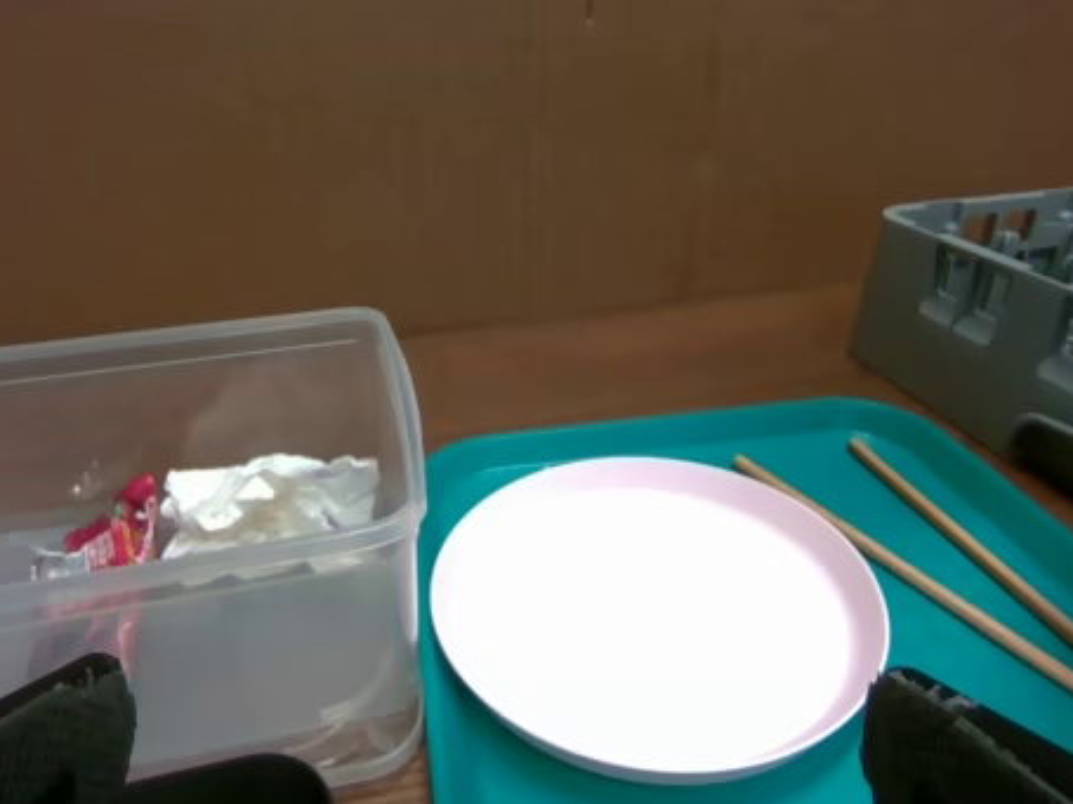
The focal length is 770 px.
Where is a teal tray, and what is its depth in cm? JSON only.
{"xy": [512, 800], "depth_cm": 26.5}
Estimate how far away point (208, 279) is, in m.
0.566
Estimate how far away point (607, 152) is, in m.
0.583
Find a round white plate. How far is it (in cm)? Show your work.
Pixel: (659, 611)
Opposite edges: (435, 620), (885, 620)
Apparent span = 885 - 435 = 450 px
Physical span ≈ 18.2 cm
Distance from the camera = focal length * physical span / apparent span = 770 * 18.2 / 450 = 31.1 cm
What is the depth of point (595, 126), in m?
0.571
